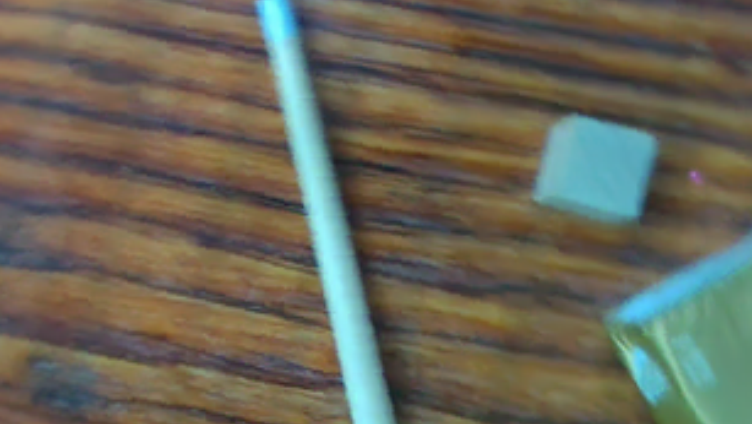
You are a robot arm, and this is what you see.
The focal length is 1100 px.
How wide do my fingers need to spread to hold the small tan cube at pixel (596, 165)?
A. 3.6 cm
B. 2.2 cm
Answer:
A. 3.6 cm
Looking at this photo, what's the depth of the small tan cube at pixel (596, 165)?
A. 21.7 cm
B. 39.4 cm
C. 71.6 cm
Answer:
B. 39.4 cm
